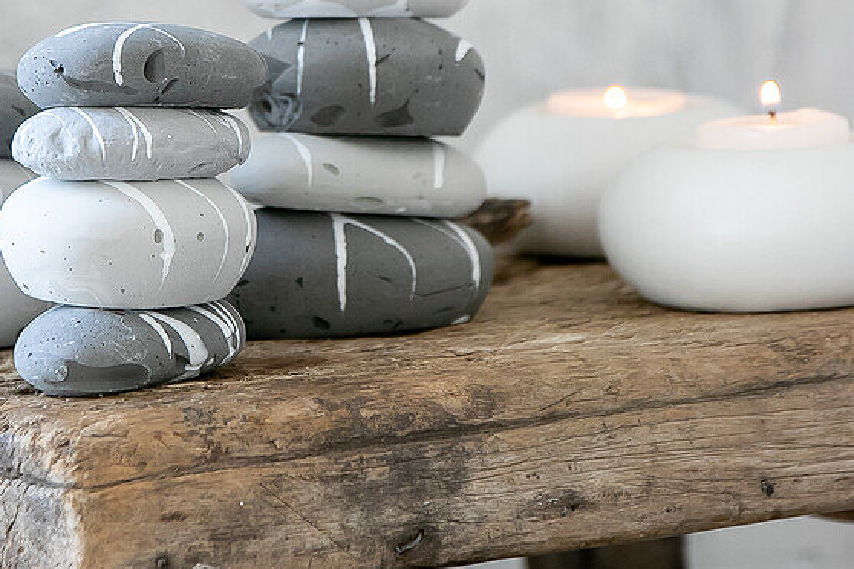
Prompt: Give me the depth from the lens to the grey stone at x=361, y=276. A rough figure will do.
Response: 792mm

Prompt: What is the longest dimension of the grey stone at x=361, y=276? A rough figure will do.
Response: 85mm

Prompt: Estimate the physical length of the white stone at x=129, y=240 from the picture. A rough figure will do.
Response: 74mm

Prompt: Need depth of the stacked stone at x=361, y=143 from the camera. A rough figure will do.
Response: 812mm

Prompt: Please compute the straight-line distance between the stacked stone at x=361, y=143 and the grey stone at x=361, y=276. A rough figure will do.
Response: 48mm

